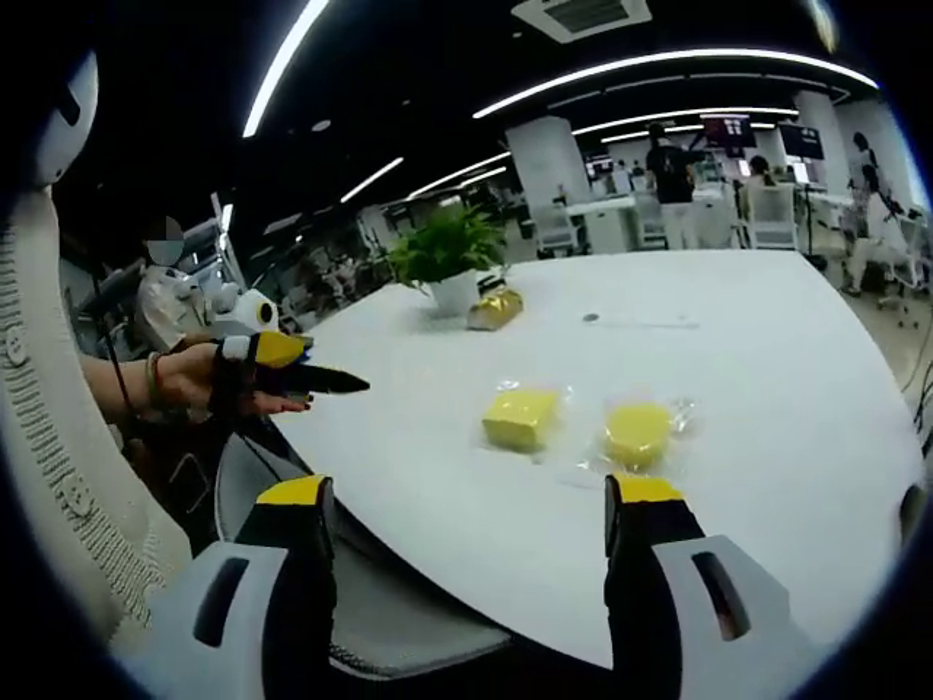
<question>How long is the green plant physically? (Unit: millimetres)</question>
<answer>375 millimeters</answer>
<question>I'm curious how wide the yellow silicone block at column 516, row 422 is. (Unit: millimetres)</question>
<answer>92 millimeters</answer>
